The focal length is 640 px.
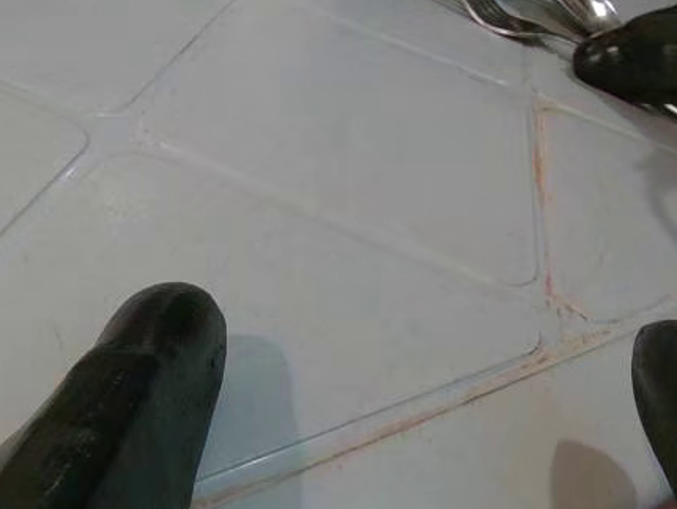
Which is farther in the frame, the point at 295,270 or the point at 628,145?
the point at 628,145

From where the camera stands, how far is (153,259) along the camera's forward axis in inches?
4.93

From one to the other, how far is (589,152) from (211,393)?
0.153m

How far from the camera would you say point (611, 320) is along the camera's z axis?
14.2 cm

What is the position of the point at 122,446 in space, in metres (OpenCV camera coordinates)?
(-0.021, 0.019, 0.064)

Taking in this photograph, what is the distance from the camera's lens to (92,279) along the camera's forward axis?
118 millimetres

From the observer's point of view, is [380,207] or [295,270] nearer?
[295,270]

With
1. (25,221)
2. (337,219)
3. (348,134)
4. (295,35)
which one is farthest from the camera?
(295,35)

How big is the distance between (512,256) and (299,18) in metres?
0.117

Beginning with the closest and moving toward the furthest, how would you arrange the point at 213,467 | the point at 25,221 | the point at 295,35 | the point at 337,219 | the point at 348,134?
1. the point at 213,467
2. the point at 25,221
3. the point at 337,219
4. the point at 348,134
5. the point at 295,35

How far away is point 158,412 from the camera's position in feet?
0.241

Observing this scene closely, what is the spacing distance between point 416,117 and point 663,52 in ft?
0.347

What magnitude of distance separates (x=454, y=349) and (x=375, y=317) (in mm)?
17

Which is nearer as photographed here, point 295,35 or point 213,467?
point 213,467

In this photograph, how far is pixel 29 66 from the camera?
163 millimetres

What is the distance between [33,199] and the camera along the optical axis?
13.0 cm

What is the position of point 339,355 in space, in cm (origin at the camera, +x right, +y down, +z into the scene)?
(0.0, 1.9, 11.8)

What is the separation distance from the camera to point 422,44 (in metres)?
0.227

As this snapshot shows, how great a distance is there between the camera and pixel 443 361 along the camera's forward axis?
12.2cm

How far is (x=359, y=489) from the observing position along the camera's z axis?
10.0 cm

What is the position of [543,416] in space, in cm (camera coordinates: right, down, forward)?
(3.9, 3.1, 11.7)

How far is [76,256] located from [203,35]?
0.098 metres

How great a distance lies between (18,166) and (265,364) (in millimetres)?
68
